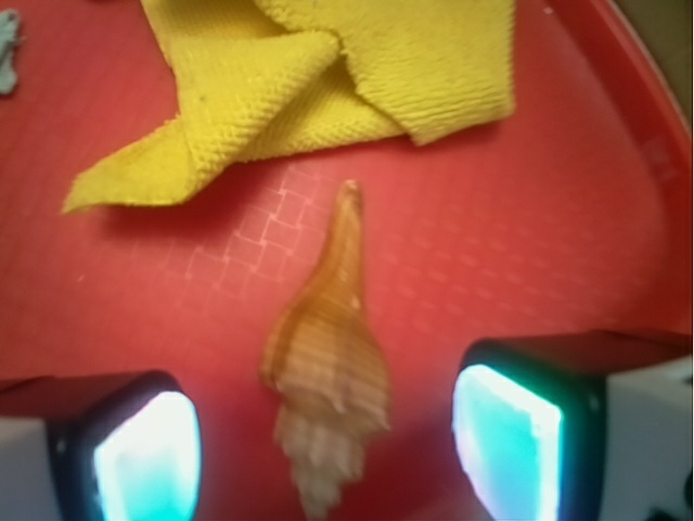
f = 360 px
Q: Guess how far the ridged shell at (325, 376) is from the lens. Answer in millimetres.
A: I'd say 78mm.
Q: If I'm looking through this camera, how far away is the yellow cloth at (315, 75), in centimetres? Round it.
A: Approximately 9cm.
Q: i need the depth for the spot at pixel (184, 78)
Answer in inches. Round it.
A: Estimated at 3in.
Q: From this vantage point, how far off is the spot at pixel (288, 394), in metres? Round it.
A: It's roughly 0.08m from the lens.
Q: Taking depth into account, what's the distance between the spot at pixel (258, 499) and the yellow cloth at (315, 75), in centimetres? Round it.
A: Estimated: 12cm.
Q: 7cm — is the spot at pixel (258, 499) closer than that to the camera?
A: no
